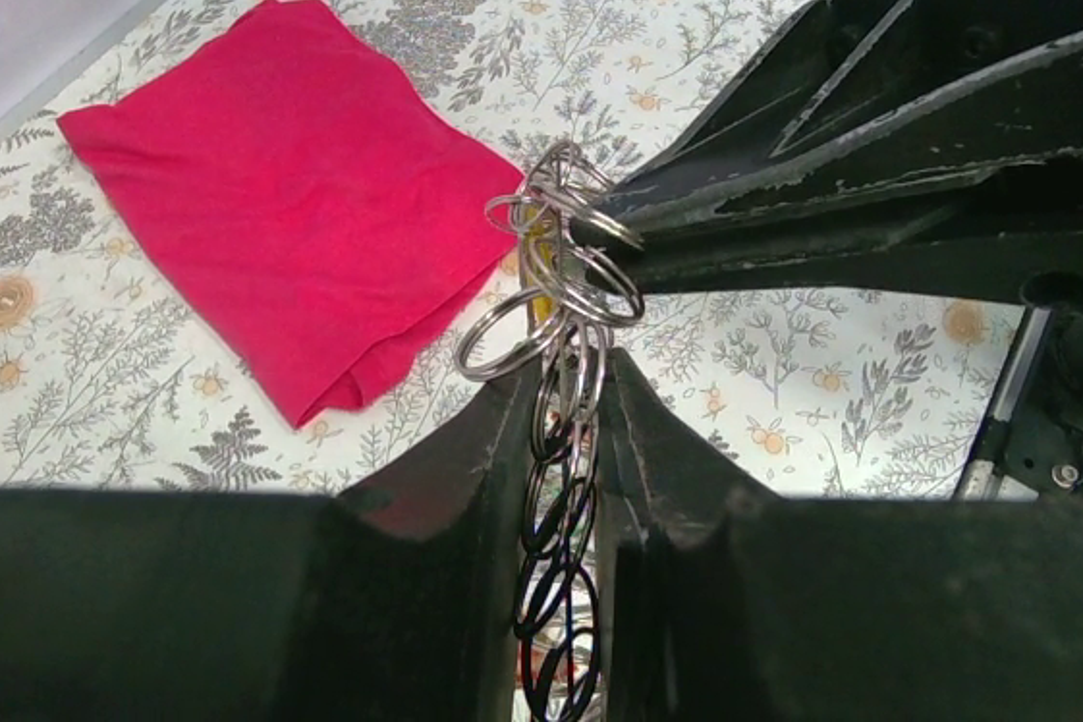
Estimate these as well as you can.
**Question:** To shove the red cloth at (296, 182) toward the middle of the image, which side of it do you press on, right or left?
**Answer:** left

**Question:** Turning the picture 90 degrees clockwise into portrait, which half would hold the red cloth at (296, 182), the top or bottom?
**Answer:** top

